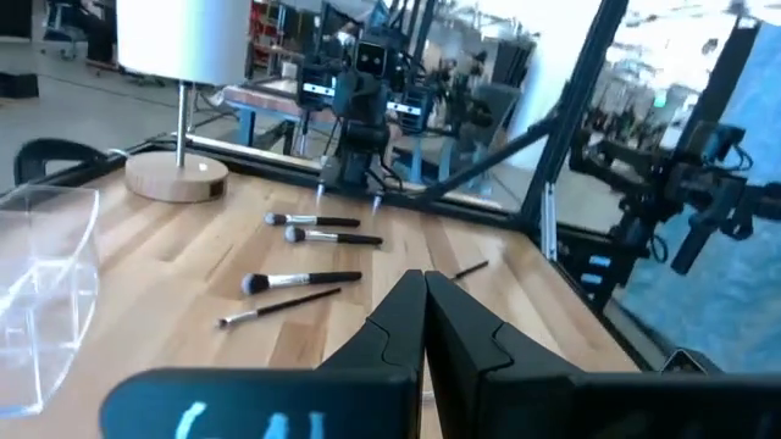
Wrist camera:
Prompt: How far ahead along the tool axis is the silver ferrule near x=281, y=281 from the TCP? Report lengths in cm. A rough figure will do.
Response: 30 centimeters

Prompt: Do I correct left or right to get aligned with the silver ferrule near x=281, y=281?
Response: left

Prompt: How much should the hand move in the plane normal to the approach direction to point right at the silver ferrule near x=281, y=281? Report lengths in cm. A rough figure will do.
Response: left: 14 centimeters; down: 16 centimeters

